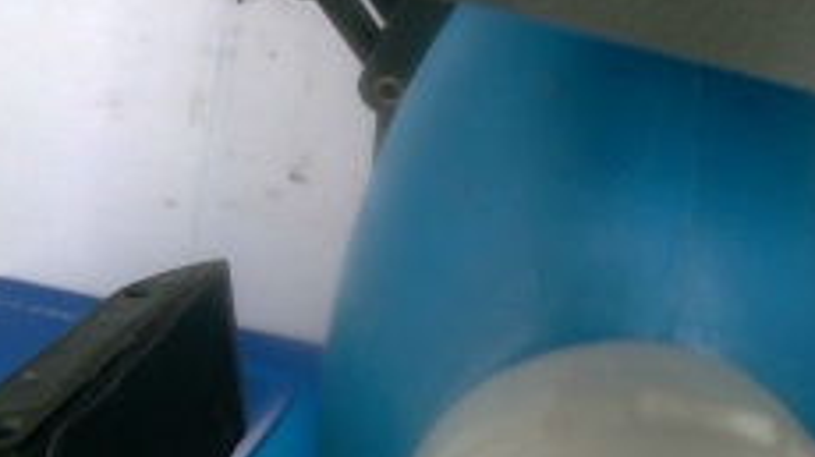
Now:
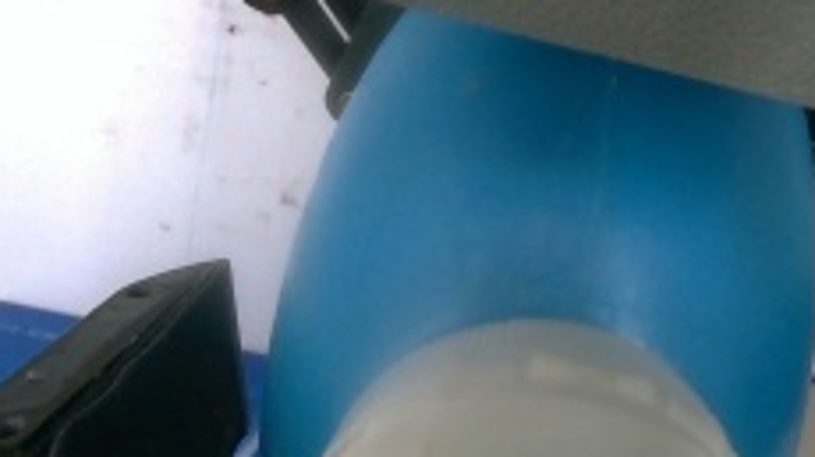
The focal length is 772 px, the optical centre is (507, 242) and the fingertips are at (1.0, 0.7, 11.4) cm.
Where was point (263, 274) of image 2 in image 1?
[274, 252]
